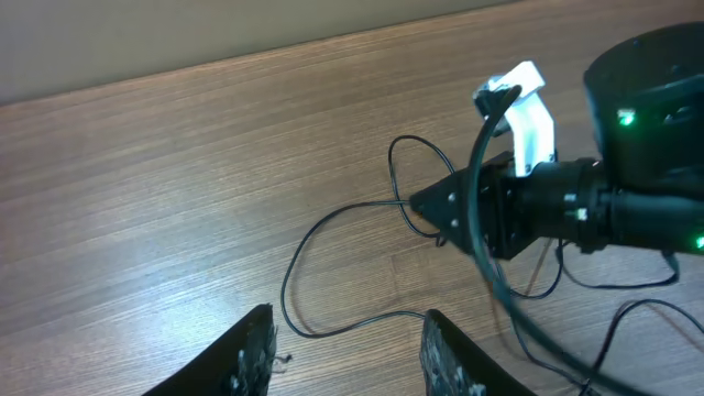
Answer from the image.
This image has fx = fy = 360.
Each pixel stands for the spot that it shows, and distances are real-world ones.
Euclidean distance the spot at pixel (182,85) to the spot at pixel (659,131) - 45.5 cm
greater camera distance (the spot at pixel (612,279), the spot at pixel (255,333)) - the spot at pixel (612,279)
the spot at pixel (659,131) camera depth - 16.1 cm
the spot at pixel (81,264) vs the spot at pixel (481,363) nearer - the spot at pixel (481,363)
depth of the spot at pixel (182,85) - 43.3 cm
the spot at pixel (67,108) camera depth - 42.5 cm
